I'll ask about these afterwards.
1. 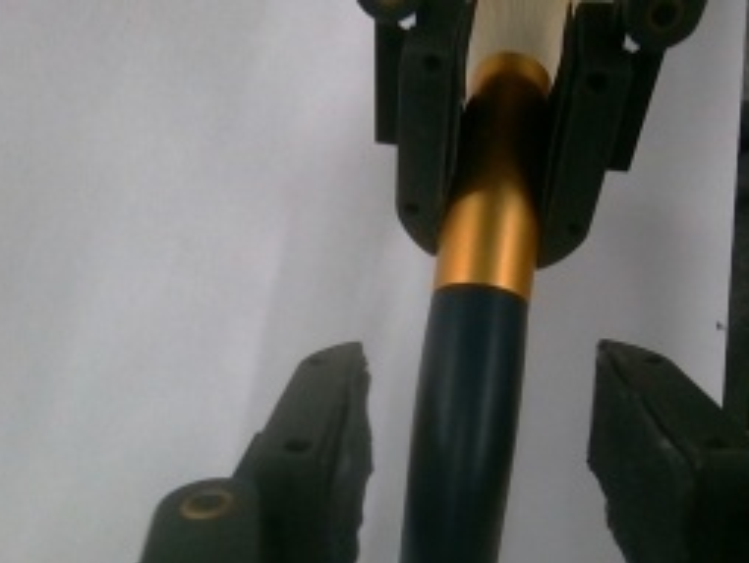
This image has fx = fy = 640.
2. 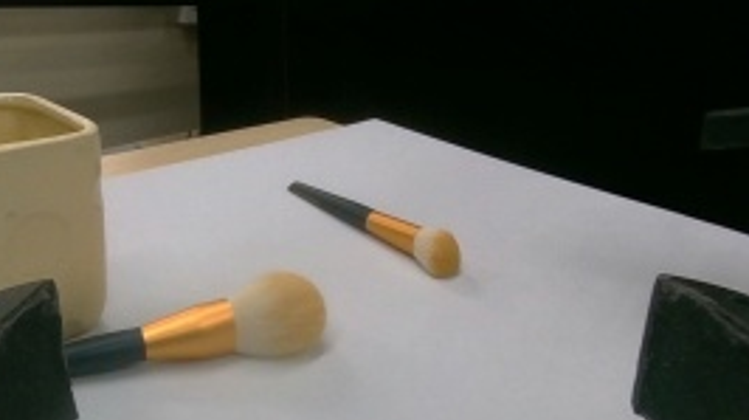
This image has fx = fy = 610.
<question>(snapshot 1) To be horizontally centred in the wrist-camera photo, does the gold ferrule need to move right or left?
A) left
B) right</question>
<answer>A</answer>
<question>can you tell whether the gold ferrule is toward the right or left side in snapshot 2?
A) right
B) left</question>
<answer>B</answer>
